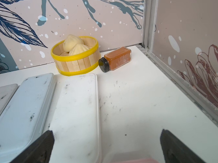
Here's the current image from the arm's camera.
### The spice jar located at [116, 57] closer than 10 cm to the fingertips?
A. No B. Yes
A.

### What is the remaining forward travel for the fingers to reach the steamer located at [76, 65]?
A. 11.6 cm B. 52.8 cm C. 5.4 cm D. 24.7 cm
D.

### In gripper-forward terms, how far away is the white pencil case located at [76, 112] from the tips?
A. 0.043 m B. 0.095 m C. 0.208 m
B.

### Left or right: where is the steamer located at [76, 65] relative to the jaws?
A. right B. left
B.

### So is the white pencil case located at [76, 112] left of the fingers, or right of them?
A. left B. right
A.

